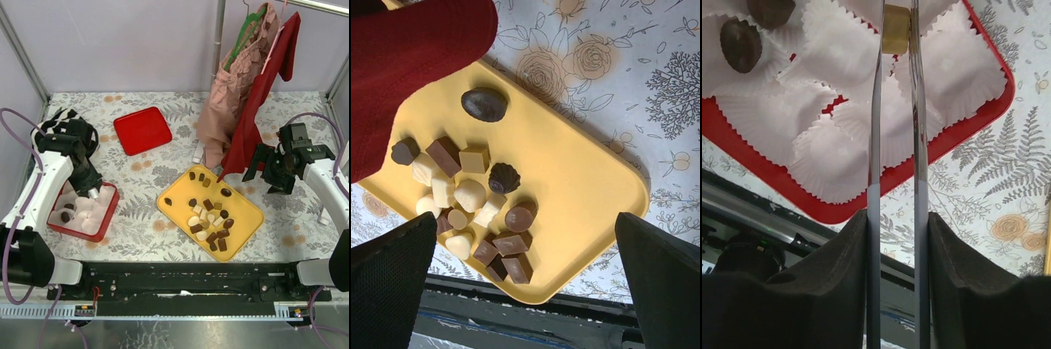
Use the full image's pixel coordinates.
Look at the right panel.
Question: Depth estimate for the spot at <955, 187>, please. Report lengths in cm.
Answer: 30.4 cm

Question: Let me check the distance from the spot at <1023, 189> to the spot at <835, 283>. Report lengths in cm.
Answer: 28.1 cm

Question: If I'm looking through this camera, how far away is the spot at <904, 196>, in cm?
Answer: 31.3 cm

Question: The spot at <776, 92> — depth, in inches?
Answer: 9.2 in

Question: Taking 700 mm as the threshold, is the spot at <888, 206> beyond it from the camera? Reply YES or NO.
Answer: NO

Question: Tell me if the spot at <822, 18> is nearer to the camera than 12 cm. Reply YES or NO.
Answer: NO

